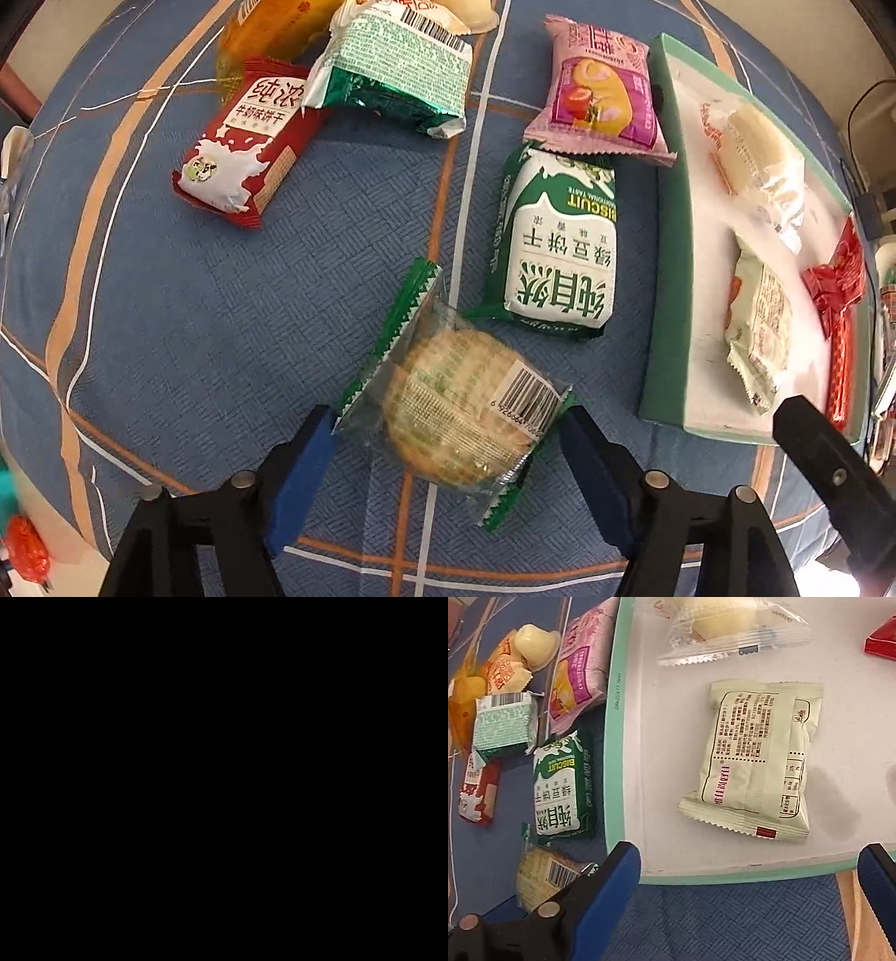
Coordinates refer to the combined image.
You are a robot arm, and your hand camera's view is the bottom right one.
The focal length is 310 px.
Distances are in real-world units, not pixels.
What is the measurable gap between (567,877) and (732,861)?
0.107 m

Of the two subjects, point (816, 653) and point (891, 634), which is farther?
point (816, 653)

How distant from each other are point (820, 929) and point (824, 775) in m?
0.082

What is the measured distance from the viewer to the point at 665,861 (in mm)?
180

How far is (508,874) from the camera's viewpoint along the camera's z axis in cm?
24.7

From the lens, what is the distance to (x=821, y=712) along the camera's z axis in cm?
15.4

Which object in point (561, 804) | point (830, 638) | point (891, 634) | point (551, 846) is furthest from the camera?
point (551, 846)

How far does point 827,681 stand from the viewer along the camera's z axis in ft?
0.510

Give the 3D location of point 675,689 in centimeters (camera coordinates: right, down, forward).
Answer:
(0.1, -5.8, 20.0)

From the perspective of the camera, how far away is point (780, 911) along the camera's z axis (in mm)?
146

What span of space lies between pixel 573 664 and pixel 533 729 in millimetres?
81

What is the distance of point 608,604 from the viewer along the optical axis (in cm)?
21.3

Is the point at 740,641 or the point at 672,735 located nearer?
the point at 740,641

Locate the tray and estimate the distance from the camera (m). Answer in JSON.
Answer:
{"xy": [851, 739], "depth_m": 0.144}

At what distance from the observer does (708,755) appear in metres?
0.161

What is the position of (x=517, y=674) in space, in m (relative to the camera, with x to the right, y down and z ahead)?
(-0.152, -0.093, 0.261)

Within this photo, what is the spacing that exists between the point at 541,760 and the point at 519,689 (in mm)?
102

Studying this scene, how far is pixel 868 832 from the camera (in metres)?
0.133
